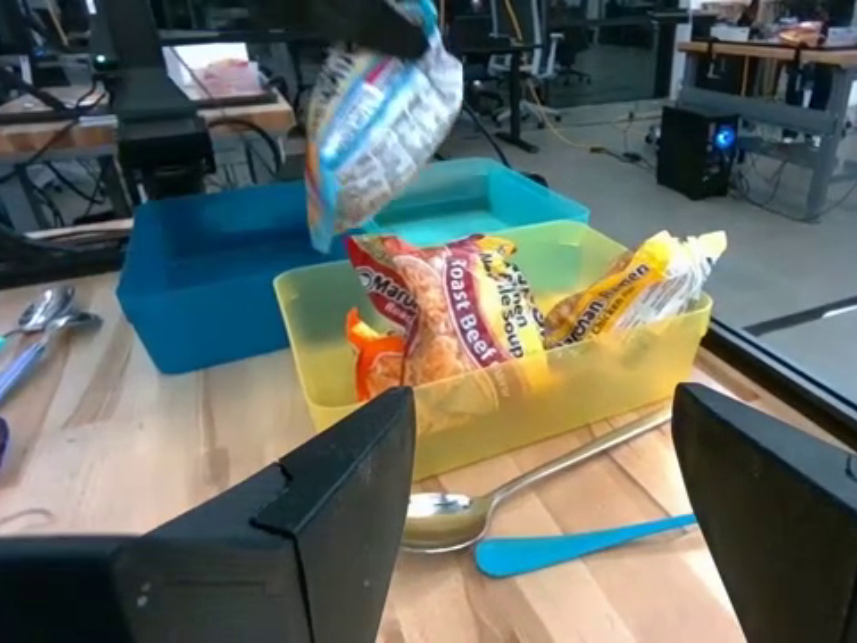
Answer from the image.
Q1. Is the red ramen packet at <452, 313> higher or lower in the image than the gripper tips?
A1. higher

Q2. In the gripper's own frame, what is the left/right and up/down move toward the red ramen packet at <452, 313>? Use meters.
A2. left: 0.037 m, down: 0.049 m

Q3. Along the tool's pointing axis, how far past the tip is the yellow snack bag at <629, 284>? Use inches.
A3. approximately 8.9 in

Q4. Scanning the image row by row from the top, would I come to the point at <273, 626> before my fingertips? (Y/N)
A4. N

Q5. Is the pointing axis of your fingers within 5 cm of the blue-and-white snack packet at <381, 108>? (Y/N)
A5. N

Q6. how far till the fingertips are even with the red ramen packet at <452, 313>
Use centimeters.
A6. approximately 19.0 cm

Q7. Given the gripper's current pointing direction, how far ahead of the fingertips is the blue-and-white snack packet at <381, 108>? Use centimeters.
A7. approximately 23.1 cm

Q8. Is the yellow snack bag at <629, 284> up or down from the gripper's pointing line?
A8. down

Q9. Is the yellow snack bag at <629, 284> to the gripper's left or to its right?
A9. right

